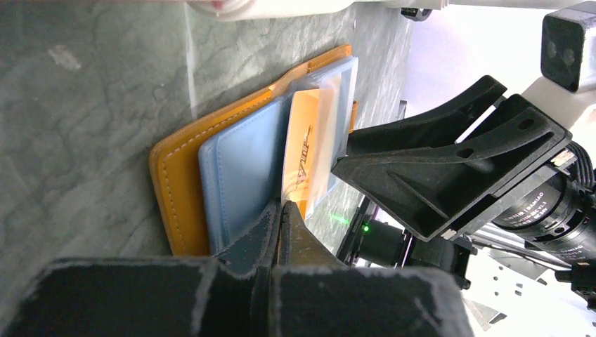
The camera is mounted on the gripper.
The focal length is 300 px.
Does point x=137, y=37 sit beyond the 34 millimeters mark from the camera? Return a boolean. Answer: True
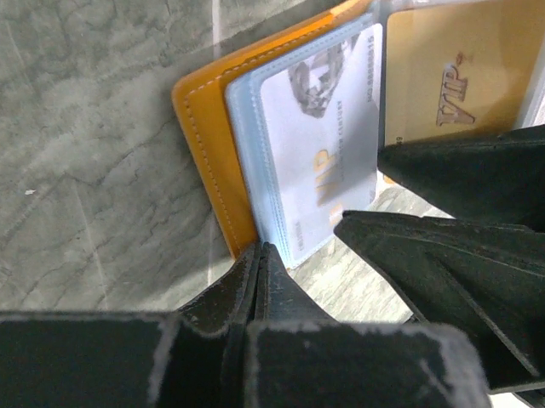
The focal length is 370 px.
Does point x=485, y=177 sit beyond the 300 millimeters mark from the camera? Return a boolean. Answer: False
